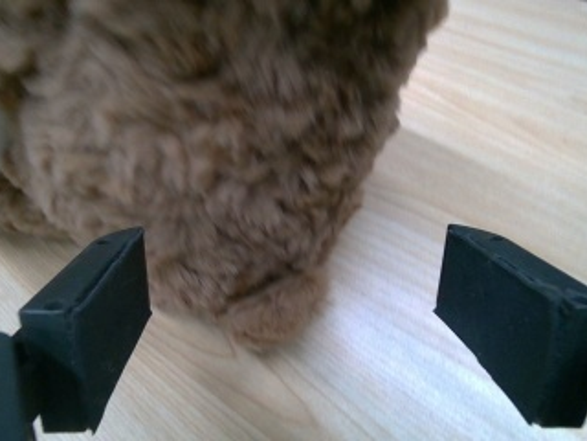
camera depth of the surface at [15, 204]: 6 inches.
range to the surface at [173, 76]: 3 inches.
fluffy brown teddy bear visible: Yes.
